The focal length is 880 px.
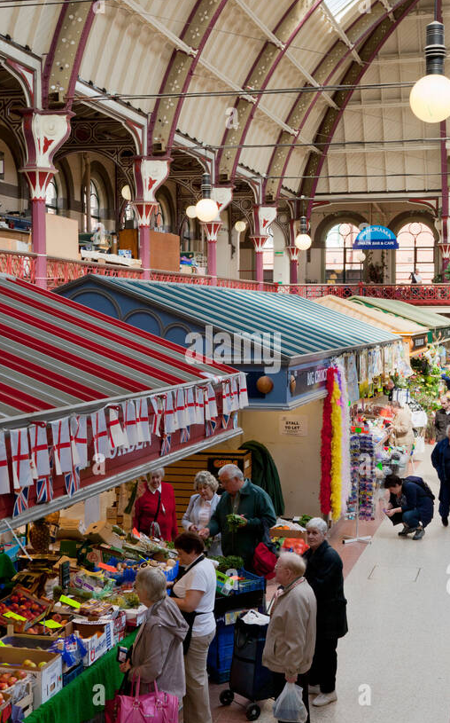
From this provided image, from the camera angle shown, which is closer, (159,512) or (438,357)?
(159,512)

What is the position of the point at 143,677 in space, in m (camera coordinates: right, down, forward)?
(-0.46, 1.78, 4.92)

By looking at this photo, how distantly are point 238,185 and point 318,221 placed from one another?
788 cm

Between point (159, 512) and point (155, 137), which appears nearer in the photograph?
point (159, 512)

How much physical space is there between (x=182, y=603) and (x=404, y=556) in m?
5.53

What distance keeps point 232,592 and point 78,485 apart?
2138mm

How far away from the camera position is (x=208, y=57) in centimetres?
2096

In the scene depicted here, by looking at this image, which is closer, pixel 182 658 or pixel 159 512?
pixel 182 658

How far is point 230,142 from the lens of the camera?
23978 millimetres

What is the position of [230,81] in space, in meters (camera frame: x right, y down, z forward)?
(0.15, -6.95, 22.20)

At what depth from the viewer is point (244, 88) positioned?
23344mm

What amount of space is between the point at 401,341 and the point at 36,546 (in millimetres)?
10557

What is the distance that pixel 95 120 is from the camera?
18.9 meters

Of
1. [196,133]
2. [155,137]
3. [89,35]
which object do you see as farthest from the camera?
[196,133]

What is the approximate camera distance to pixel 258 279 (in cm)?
2813

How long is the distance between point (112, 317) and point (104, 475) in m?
3.90

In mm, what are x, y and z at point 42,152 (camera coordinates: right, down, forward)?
(-2931, -3363, 14376)

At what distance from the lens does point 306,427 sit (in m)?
11.4

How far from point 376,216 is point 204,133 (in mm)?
14211

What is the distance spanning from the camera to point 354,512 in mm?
11844

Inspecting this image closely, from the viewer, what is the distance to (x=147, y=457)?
601 centimetres

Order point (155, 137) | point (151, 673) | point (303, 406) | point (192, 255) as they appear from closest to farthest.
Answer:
point (151, 673)
point (303, 406)
point (155, 137)
point (192, 255)

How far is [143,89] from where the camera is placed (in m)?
18.6
